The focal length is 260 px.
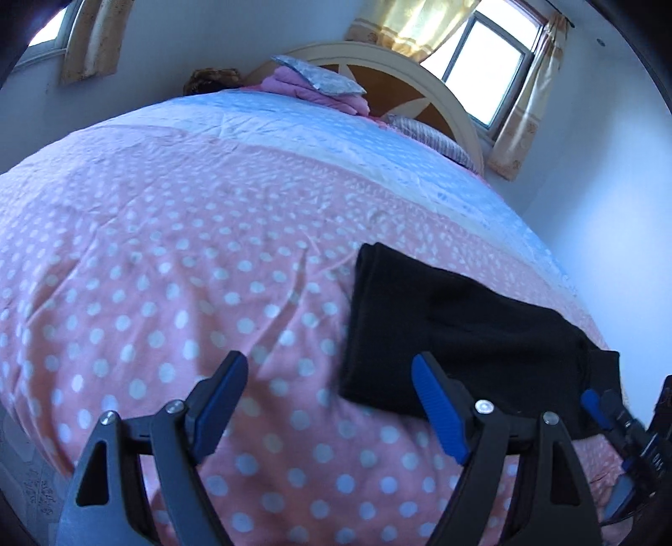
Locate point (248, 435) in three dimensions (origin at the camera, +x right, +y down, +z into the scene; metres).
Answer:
(-0.035, 0.066, 0.096)

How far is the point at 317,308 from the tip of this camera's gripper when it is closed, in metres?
0.035

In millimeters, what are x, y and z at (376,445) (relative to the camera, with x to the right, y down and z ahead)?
(24, 81, 112)

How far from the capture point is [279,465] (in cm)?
9.2

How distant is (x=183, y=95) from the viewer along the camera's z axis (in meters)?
1.050

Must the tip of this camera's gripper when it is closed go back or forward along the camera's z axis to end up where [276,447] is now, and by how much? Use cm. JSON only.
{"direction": "back", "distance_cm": 3.4}

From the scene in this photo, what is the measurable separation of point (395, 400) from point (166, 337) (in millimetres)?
122

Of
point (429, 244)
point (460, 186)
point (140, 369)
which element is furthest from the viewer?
point (460, 186)

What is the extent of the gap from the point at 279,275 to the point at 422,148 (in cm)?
120.6

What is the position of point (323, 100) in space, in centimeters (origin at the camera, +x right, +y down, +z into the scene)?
(-2.3, -89.7, 100.5)

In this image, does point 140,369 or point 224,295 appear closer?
point 140,369

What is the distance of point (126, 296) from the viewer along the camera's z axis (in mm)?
114

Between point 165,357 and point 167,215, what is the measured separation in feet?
0.395

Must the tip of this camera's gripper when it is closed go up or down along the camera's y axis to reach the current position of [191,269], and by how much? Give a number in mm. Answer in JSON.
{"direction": "up", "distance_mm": 45}

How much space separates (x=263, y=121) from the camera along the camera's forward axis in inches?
17.86

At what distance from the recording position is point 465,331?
16.5 cm

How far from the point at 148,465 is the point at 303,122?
0.675 meters

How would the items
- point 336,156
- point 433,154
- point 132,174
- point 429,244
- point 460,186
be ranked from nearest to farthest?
point 132,174 → point 429,244 → point 336,156 → point 460,186 → point 433,154

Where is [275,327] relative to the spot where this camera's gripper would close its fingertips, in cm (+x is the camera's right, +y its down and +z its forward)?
(-2.9, -1.2, 0.9)

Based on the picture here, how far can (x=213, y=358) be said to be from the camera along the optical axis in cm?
11.3

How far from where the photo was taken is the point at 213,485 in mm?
75

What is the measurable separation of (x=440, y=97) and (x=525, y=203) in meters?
1.181

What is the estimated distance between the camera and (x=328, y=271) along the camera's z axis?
0.608ft

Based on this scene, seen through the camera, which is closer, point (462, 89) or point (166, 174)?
point (166, 174)

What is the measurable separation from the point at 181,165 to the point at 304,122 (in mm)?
430

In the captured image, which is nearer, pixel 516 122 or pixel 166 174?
pixel 166 174

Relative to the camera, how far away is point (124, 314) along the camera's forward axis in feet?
0.353
